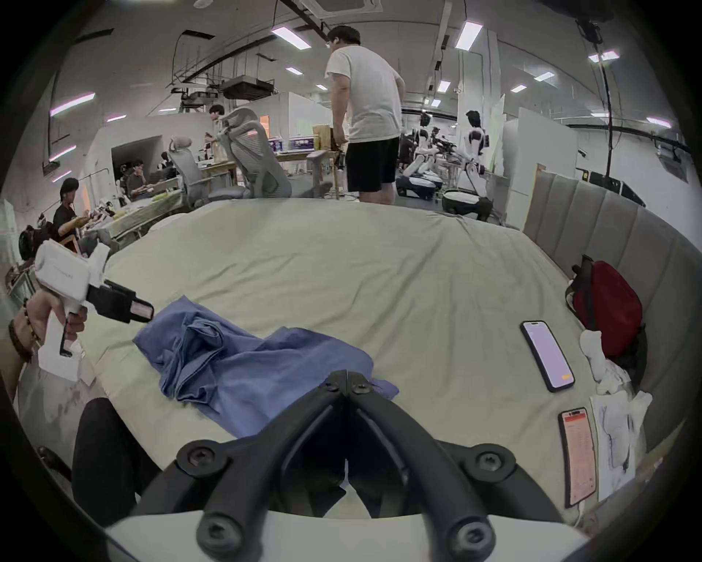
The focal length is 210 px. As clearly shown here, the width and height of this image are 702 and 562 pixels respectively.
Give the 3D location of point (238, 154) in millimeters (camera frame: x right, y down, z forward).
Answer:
(-660, -741, 961)

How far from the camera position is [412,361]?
0.912 feet

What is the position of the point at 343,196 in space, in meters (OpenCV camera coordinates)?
(-0.118, -1.349, 3.147)

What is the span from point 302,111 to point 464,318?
7.581m

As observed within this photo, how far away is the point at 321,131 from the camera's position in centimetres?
162.2

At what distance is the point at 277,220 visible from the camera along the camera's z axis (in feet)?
2.521

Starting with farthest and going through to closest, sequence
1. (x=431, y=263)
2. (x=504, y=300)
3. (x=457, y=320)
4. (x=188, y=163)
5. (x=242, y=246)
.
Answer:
1. (x=188, y=163)
2. (x=242, y=246)
3. (x=431, y=263)
4. (x=504, y=300)
5. (x=457, y=320)

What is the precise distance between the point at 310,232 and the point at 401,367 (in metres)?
0.516

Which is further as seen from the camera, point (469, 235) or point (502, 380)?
point (469, 235)

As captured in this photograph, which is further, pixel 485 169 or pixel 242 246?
pixel 485 169

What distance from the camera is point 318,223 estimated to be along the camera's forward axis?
73.1 centimetres

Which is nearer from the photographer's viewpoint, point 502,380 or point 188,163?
point 502,380

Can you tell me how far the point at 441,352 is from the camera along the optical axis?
290mm

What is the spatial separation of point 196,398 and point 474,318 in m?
0.465

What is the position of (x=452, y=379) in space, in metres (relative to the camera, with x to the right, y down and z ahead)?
(0.142, 0.138, 0.251)

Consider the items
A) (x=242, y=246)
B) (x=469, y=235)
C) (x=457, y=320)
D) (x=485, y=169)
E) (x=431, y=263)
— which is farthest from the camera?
(x=485, y=169)

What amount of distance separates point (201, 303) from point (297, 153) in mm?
1789

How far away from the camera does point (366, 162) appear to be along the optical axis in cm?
116.5

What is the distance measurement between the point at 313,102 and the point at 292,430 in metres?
8.200

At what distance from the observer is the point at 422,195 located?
3239 mm

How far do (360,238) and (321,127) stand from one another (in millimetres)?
1676

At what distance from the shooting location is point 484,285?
43.1 centimetres

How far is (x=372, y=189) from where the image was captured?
126.7 cm
